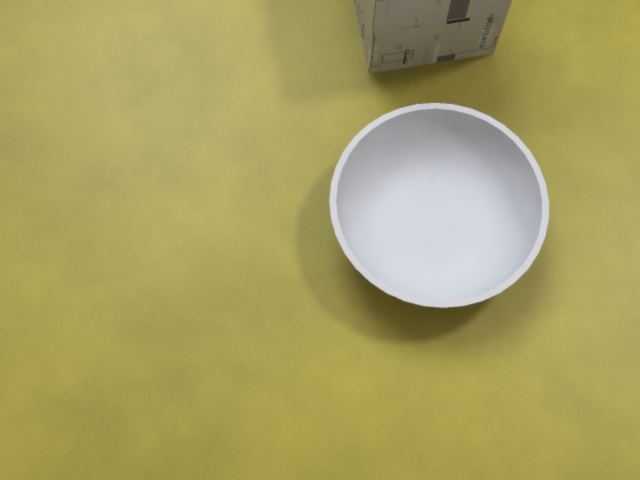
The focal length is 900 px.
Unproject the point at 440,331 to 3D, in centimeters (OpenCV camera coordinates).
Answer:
(5.6, 4.2, 41.5)

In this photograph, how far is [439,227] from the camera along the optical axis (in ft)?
1.401

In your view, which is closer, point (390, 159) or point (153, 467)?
point (153, 467)

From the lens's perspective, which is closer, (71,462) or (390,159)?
(71,462)

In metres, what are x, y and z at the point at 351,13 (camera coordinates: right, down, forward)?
(0.016, -0.119, 0.470)

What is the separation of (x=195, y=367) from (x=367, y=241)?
9.8 centimetres

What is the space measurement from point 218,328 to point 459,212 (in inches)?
4.99

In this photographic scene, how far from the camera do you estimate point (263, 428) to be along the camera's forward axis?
1.314ft

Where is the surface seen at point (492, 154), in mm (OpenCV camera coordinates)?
(82, -41, 427)

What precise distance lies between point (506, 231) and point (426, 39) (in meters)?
0.101

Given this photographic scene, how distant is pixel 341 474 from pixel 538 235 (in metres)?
0.137

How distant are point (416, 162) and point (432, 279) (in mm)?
59

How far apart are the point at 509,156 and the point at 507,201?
2.1 centimetres

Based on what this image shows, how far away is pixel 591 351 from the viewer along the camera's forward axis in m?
0.412

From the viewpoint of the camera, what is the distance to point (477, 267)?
0.418 meters

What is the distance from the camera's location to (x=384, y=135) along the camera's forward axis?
1.395 feet

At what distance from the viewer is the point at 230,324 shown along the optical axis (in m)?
0.416

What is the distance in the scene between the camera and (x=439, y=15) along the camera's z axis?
1.369ft

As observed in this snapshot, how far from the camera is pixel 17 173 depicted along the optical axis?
0.441 m

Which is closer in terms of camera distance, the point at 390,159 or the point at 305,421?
the point at 305,421

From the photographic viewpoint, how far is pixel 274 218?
433 millimetres
